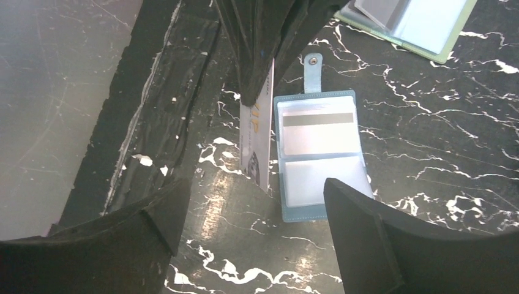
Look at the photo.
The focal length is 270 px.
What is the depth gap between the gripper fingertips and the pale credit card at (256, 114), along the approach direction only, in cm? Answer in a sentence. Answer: The along-axis distance from the fingertips to the pale credit card at (256, 114) works out to 5.1 centimeters.
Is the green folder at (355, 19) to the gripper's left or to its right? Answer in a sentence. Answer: With the gripper as reference, the green folder at (355, 19) sits to the right.
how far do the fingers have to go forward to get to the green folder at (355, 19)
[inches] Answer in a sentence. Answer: Moving straight along its axis, the tool tip reaches the level of the green folder at (355, 19) after 10.8 inches.
